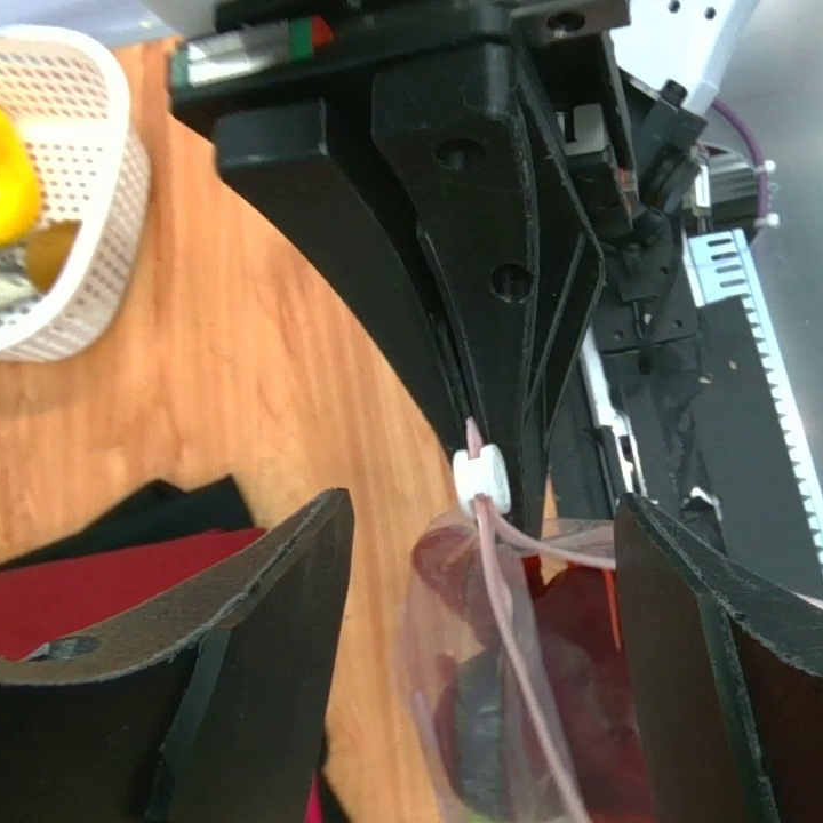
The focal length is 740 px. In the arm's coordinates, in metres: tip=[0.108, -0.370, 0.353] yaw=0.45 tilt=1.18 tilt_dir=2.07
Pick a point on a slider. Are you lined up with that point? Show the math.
Slider: pixel (482, 477)
Spot straight below the gripper: (554, 605)
Offset right in the image ≈ -0.002 m
Offset up in the image ≈ 0.011 m
Image right, in the arm's axes = (cos(yaw), sin(yaw)) = (cos(0.45), sin(0.45)) = (0.900, 0.435)
Image up, in the arm's axes = (-sin(yaw), cos(yaw)) = (-0.435, 0.900)
Move = offset right × image right + offset up × image up = -0.002 × (0.900, 0.435) + 0.011 × (-0.435, 0.900) = (-0.007, 0.009) m
Goal = tip + move = (0.108, -0.370) + (-0.007, 0.009) = (0.101, -0.361) m
Distance to move = √((-0.007)² + 0.009²) = 0.011 m
Lined up (within 0.02 m)? 0.011 < 0.02, so yes
